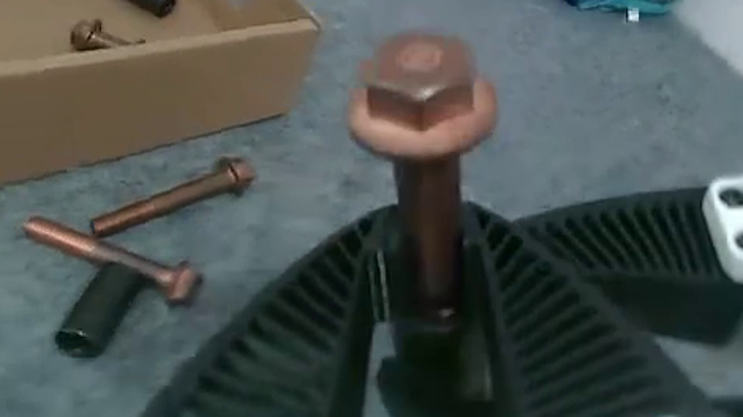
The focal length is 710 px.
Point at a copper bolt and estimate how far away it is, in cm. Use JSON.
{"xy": [177, 281], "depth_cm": 29.9}
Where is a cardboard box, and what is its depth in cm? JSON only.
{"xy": [223, 63], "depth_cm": 34.8}
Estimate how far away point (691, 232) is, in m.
0.139
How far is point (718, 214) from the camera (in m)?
0.134
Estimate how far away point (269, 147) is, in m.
0.392
